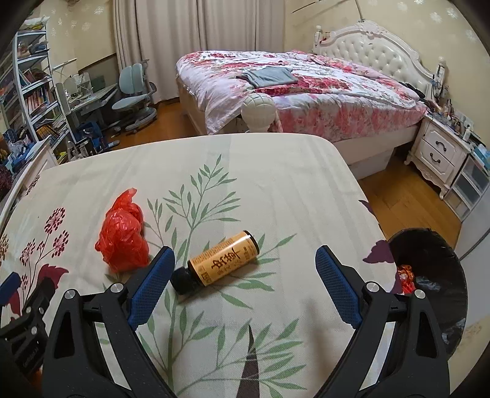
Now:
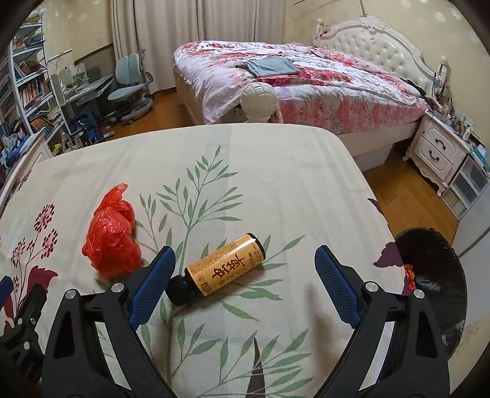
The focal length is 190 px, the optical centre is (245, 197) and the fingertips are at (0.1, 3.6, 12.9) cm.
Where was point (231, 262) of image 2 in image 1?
[228, 255]
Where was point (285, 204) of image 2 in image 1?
[279, 206]
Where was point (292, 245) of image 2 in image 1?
[284, 242]
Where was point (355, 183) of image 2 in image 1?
[347, 186]
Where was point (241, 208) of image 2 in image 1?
[239, 210]
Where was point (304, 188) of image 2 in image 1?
[297, 191]
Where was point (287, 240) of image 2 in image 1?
[280, 238]
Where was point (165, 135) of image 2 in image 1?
[168, 145]
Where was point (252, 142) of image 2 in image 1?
[249, 151]
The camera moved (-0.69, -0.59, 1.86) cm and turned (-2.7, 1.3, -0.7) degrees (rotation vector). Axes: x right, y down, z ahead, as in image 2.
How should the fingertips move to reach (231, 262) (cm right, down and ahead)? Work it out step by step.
Match in image 1: (228, 255)
Lens distortion: small
Corrected for the turn = (228, 255) rotated by (2.7, -1.3, 0.7) degrees = (223, 245)
Shift in y = 245 − 262 = -17 px
Pixels from centre = 245 − 197 = 48 px
Depth = (focal length × move down − pixels from centre × move ahead) / shift = (190 × (-0.59) − 48 × 1.86) / (-17) = (-112.1 − 89.28) / (-17) = -201.38 / (-17) = 11.8 cm
Right of the camera ≈ -0.9 cm
Down from the camera ≈ 4.2 cm
From the fingertips = (right, down, depth) − fingertips = (-0.9, 4.2, 11.8) − (0.1, 3.6, 12.9) = (-1.0, 0.6, -1.1) cm
Between the fingers? yes
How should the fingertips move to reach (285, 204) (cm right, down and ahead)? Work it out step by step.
Match in image 1: (279, 206)
Lens distortion: small
Corrected for the turn = (279, 206) rotated by (2.7, -1.3, 0.7) degrees = (274, 197)
Shift in x = 274 − 285 = -11 px
Pixels from centre = 274 − 245 = 29 px
Depth = (focal length × move right − pixels from centre × move ahead) / shift = (190 × (-0.69) − 29 × 1.86) / (-11) = (-131.1 − 53.94) / (-11) = -185.04 / (-11) = 16.8 cm
Right of the camera = (x − centre x) × depth / focal length = (285 − 245) × 16.8 / 190 = 3.5 cm
Down from the camera = (y − centre y) × depth / focal length = (204 − 197) × 16.8 / 190 = 0.6 cm
From the fingertips = (right, down, depth) − fingertips = (3.5, 0.6, 16.8) − (0.1, 3.6, 12.9) = (3.4, -3.0, 3.9) cm
Between the fingers? no
